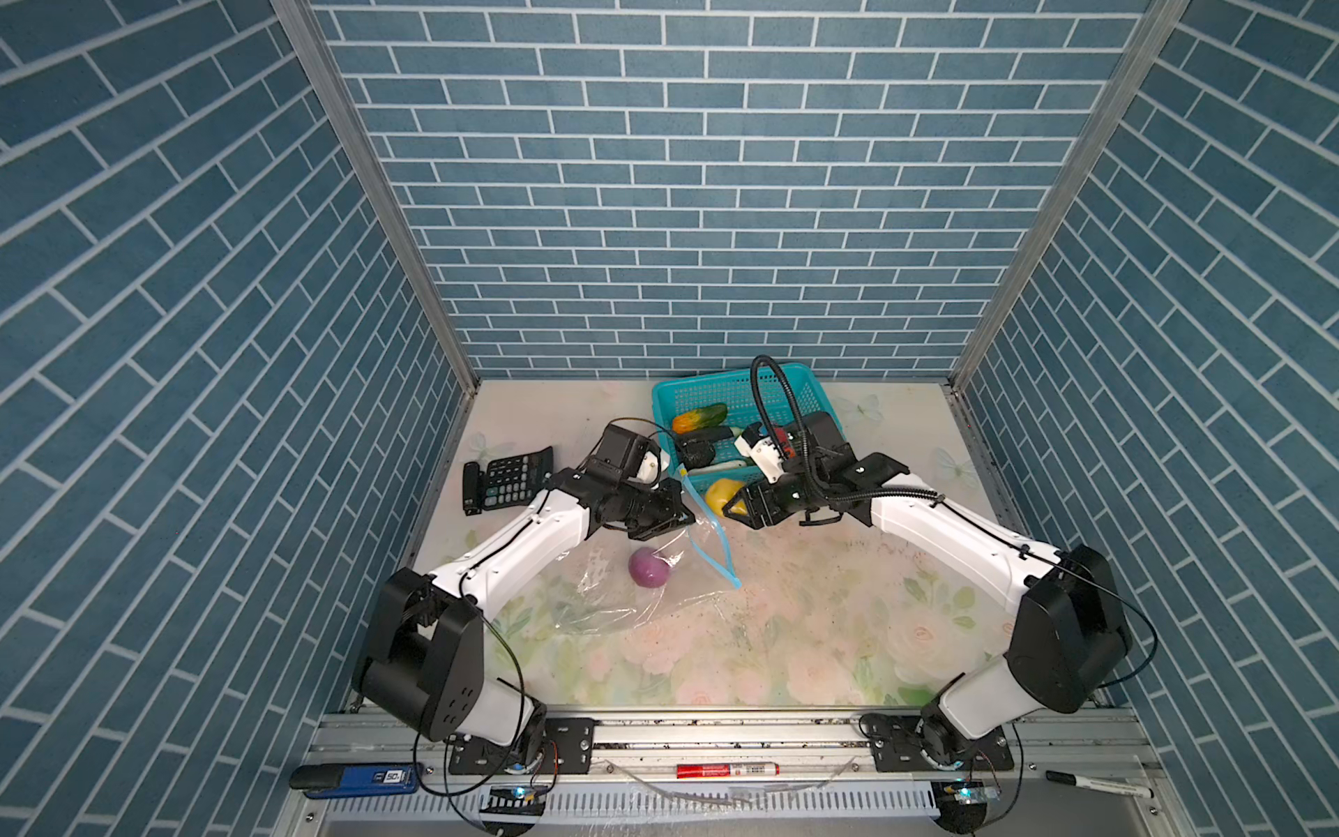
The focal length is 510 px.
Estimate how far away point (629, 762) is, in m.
0.74
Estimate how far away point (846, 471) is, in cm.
62.8
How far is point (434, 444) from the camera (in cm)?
112.0
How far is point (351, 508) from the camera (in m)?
0.84
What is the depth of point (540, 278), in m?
1.05
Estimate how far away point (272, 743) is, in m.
0.68
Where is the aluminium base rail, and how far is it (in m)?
(1077, 774), 0.722 m
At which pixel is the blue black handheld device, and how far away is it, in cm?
(404, 779), 70.3 cm
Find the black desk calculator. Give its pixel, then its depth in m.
(500, 472), 1.048 m
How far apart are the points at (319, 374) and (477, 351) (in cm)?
44.3
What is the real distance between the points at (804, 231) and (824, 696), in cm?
80.9
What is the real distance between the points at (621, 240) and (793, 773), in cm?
93.5
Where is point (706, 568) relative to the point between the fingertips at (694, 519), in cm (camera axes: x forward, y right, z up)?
-1.8, 1.9, -7.5
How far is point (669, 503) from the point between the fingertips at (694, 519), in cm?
10.6
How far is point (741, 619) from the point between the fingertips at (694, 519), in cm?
19.9
